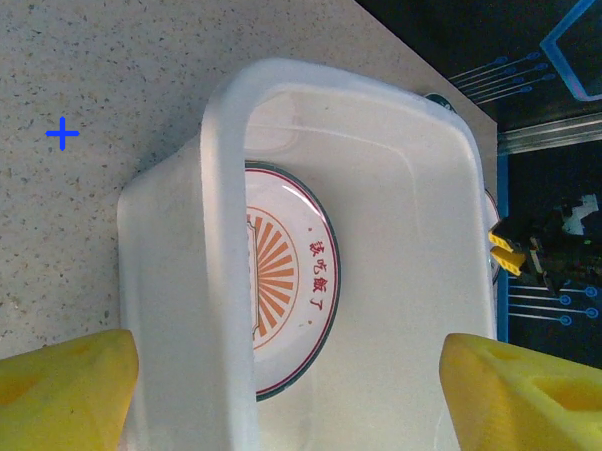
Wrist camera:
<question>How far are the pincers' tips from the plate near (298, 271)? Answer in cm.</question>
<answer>25.4</answer>
